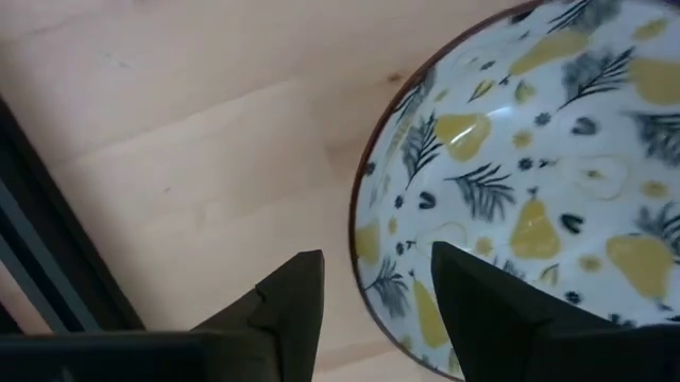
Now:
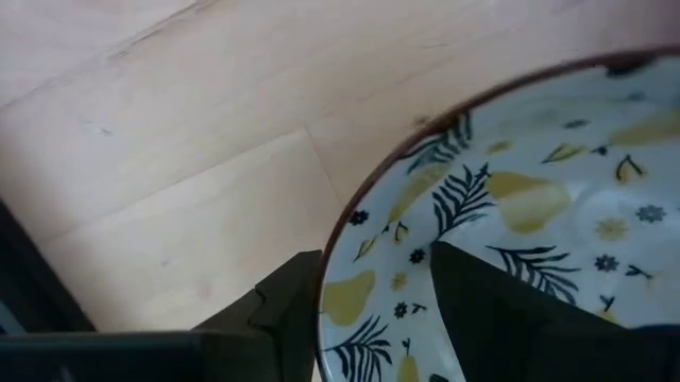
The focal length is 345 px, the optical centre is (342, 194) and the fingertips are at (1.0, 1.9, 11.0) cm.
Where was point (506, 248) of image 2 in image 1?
[458, 176]
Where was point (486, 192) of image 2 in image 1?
[435, 135]
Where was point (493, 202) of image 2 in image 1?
[441, 142]
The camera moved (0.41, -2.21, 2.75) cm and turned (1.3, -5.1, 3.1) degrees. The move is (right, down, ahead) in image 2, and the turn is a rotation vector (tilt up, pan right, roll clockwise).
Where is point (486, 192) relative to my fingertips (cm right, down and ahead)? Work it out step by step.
Same point in image 1: (435, 135)
Lens distortion: small
With the camera's turn undone = (435, 135) rotated by (-1.3, 5.1, -3.1) degrees = (465, 136)
Shift in y = 136 − 192 = -56 px
Pixels from centre = 136 − 194 = -58 px
Depth = (focal length × move down − pixels from centre × move ahead) ÷ shift = (345 × (-2.21) − (-58) × 2.75) ÷ (-56) = (-762.45 − (-159.5)) ÷ (-56) = -602.95 ÷ (-56) = 10.8 cm
Right of the camera = (x − centre x) × depth ÷ focal length = (486 − 342) × 10.8 ÷ 345 = 4.5 cm
Down from the camera = (y − centre y) × depth ÷ focal length = (192 − 194) × 10.8 ÷ 345 = -0.1 cm
Offset = (right, down, depth) − fingertips = (4.5, -0.1, 10.8) − (1.0, 1.9, 11.0) = (3.5, -2.0, -0.2) cm
Is that point where the fingertips would close? no
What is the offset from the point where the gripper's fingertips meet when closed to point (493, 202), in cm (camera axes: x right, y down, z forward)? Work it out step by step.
Same point in image 1: (441, 142)
Lens distortion: small
With the camera's turn undone = (441, 142) rotated by (-1.3, 5.1, -3.1) degrees = (472, 142)
Shift in y = 142 − 202 = -60 px
Pixels from centre = 142 − 194 = -52 px
Depth = (focal length × move down − pixels from centre × move ahead) ÷ shift = (345 × (-2.21) − (-52) × 2.75) ÷ (-60) = (-762.45 − (-143)) ÷ (-60) = -619.45 ÷ (-60) = 10.3 cm
Right of the camera = (x − centre x) × depth ÷ focal length = (493 − 342) × 10.3 ÷ 345 = 4.5 cm
Down from the camera = (y − centre y) × depth ÷ focal length = (202 − 194) × 10.3 ÷ 345 = 0.2 cm
Offset = (right, down, depth) − fingertips = (4.5, 0.2, 10.3) − (1.0, 1.9, 11.0) = (3.5, -1.7, -0.7) cm
Is that point where the fingertips would close? maybe
